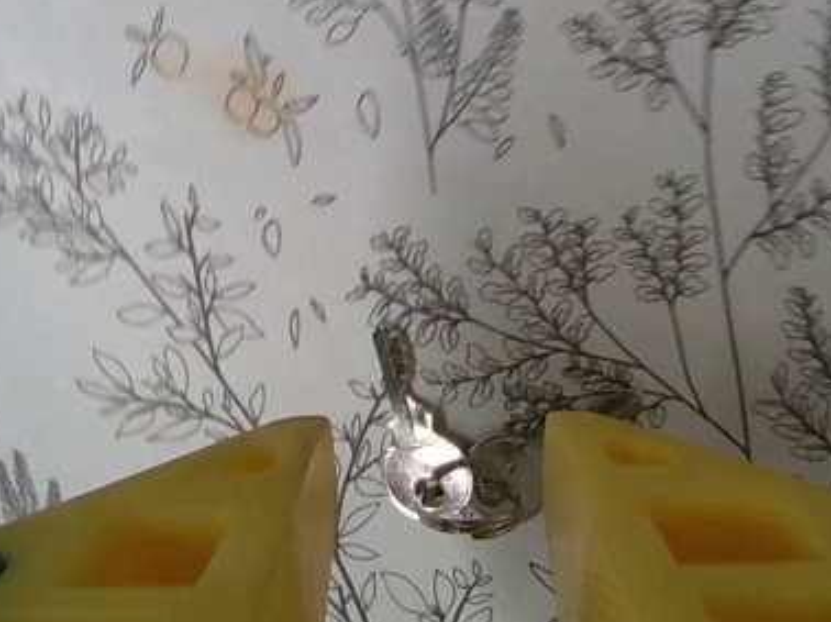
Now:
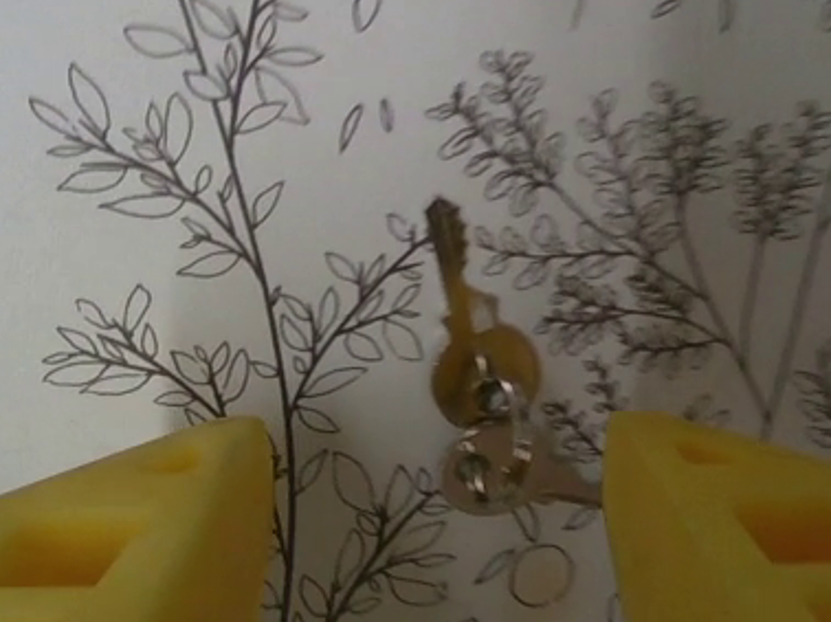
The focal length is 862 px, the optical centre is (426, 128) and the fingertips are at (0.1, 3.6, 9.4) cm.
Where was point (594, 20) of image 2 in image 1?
[448, 181]
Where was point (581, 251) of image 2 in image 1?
[514, 362]
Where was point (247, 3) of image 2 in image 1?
[189, 266]
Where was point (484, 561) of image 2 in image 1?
out of view
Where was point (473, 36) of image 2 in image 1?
[359, 228]
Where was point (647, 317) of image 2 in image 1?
[594, 397]
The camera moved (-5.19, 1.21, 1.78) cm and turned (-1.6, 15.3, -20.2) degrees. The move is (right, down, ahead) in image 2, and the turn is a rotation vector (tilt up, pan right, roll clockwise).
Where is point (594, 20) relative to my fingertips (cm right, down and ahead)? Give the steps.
In image 1: (448, 181)
Lens distortion: small
Without the rotation = (448, 181) rotated by (1.6, -15.3, 20.2) degrees = (202, 122)
Disparity in x = 202 − 594 = -392 px
Pixels from centre = 202 − 426 = -224 px
Depth = (focal length × move right − pixels from centre × move ahead) ÷ disparity = (862 × (-5.19) − (-224) × 1.78) ÷ (-392) = (-4473.78 − (-398.72)) ÷ (-392) = -4075.06 ÷ (-392) = 10.4 cm
Right of the camera = (x − centre x) × depth ÷ focal length = (594 − 426) × 10.4 ÷ 862 = 2.0 cm
Down from the camera = (y − centre y) × depth ÷ focal length = (20 − 128) × 10.4 ÷ 862 = -1.3 cm
Offset = (right, down, depth) − fingertips = (2.0, -1.3, 10.4) − (0.1, 3.6, 9.4) = (1.9, -4.9, 1.0) cm
Between the fingers? no
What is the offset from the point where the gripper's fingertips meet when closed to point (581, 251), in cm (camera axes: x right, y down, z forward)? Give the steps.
In image 1: (514, 362)
Lens distortion: small
Without the rotation = (514, 362) rotated by (1.6, -15.3, 20.2) degrees = (203, 317)
Disparity in x = 203 − 581 = -378 px
Pixels from centre = 203 − 426 = -223 px
Depth = (focal length × move right − pixels from centre × move ahead) ÷ disparity = (862 × (-5.19) − (-223) × 1.78) ÷ (-378) = (-4473.78 − (-396.94)) ÷ (-378) = -4076.84 ÷ (-378) = 10.8 cm
Right of the camera = (x − centre x) × depth ÷ focal length = (581 − 426) × 10.8 ÷ 862 = 1.9 cm
Down from the camera = (y − centre y) × depth ÷ focal length = (251 − 128) × 10.8 ÷ 862 = 1.5 cm
Offset = (right, down, depth) − fingertips = (1.9, 1.5, 10.8) − (0.1, 3.6, 9.4) = (1.8, -2.1, 1.4) cm
Between the fingers? no
